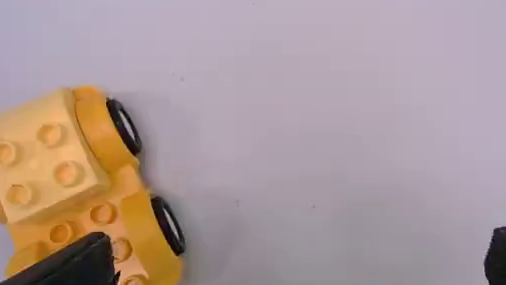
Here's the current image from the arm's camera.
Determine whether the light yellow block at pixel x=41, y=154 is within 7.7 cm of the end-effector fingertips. no
